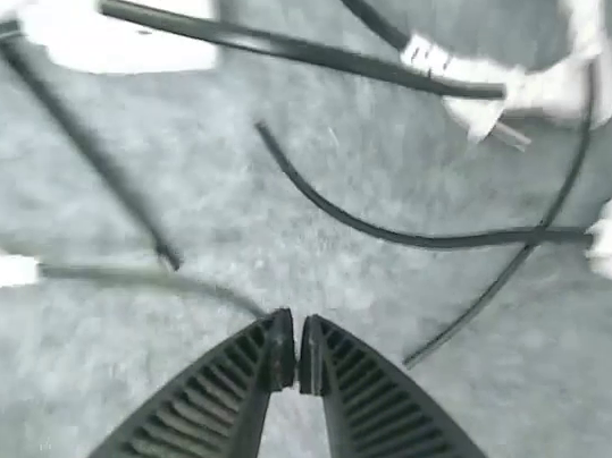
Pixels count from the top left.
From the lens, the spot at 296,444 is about 21.2 cm away.
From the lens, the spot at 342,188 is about 19.0 cm away.
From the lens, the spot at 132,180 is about 19.5 cm away.
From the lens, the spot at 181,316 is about 20.5 cm away.
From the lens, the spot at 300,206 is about 19.3 cm away.
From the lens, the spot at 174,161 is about 19.3 cm away.
